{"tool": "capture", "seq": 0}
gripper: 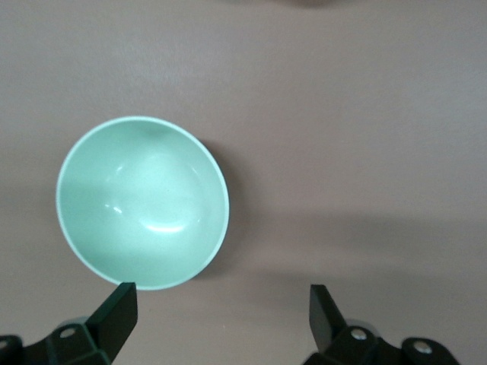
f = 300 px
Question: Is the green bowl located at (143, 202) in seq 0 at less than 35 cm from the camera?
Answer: Yes.

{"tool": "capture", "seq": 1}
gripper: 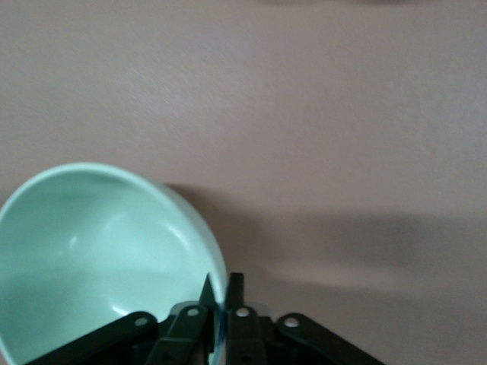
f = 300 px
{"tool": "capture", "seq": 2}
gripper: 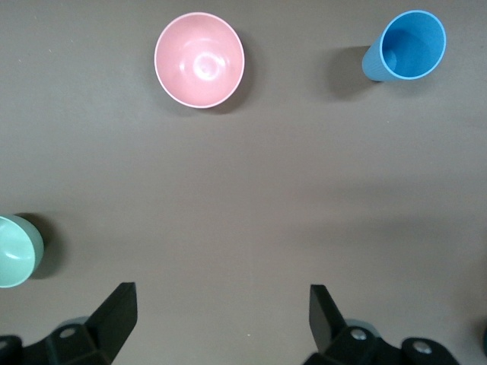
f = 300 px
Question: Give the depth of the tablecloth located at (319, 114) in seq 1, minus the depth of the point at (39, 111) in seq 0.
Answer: -9.6 cm.

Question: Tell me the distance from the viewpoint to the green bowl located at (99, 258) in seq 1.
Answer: Roughly 18.8 cm.

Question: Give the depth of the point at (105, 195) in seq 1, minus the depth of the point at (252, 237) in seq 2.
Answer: -36.1 cm.

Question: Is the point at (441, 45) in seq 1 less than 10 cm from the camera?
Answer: No.

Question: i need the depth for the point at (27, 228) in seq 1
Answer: Roughly 16.2 cm.

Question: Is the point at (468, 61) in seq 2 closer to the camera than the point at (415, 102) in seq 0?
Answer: No.

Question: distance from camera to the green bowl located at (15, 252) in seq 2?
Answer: Roughly 55.2 cm.

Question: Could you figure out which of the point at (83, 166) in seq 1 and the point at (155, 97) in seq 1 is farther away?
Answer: The point at (155, 97) in seq 1.

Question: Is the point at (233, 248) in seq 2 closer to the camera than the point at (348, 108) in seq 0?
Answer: No.

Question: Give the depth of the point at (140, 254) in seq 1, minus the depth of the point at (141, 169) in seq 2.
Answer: -33.7 cm.

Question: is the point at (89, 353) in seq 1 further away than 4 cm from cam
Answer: Yes.

